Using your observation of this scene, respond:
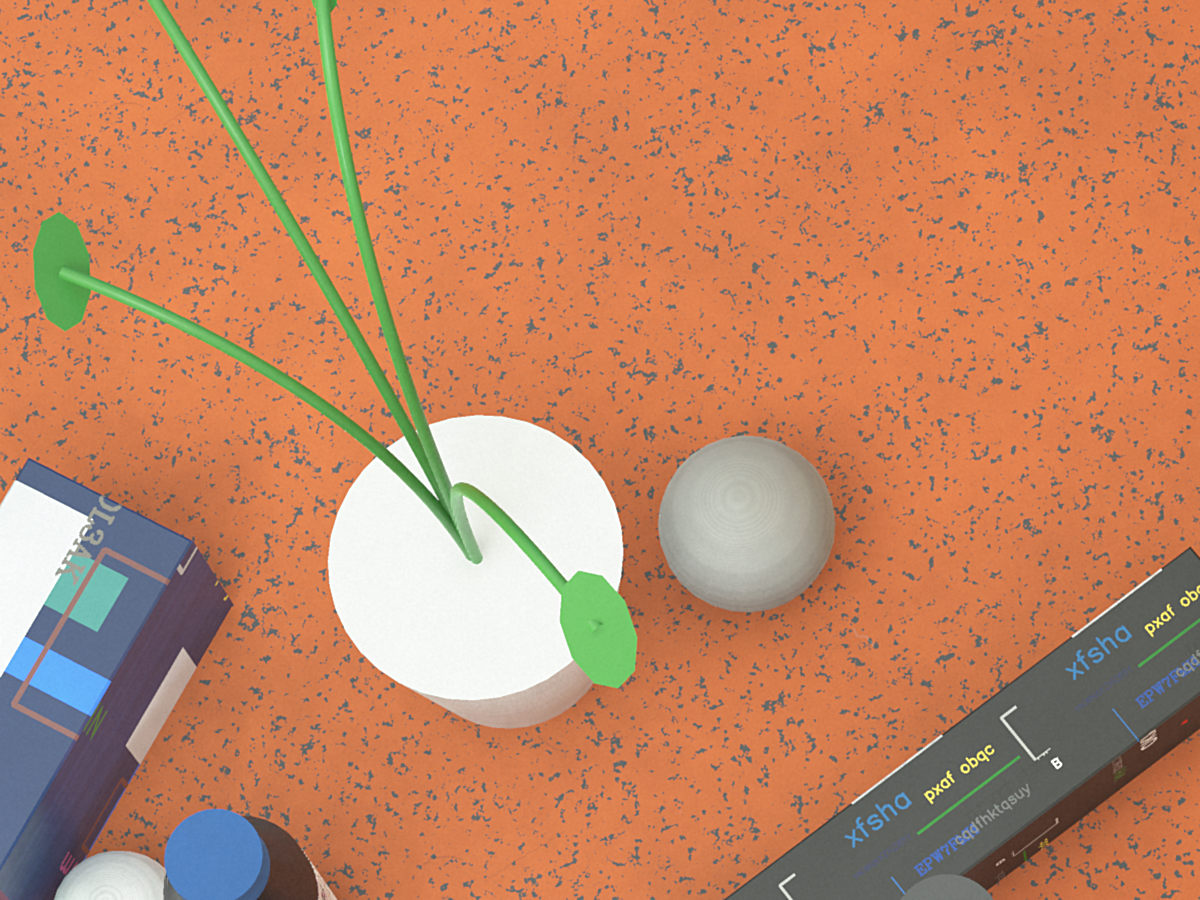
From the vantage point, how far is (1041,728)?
5.760 ft

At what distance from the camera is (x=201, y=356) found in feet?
6.140

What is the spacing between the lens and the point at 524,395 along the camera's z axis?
185.3cm

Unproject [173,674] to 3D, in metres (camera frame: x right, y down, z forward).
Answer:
(-0.138, 0.073, 1.818)

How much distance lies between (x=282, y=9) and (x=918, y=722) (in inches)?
13.18

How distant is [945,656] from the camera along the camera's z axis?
5.930 ft

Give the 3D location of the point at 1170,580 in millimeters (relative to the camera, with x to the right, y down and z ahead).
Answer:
(180, 41, 1766)

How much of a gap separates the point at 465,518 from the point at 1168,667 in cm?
23.3

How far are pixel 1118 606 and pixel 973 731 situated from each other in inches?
2.40

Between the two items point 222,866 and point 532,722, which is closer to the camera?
point 222,866

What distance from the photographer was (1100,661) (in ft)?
5.774

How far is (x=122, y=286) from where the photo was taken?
188.3 cm

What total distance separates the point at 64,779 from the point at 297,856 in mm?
94

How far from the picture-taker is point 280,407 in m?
1.862

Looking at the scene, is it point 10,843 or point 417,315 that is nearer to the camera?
point 10,843

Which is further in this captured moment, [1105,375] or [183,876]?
[1105,375]

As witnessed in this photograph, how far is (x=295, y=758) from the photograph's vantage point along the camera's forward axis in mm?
1823

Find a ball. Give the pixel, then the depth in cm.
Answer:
(746, 524), 177.1 cm
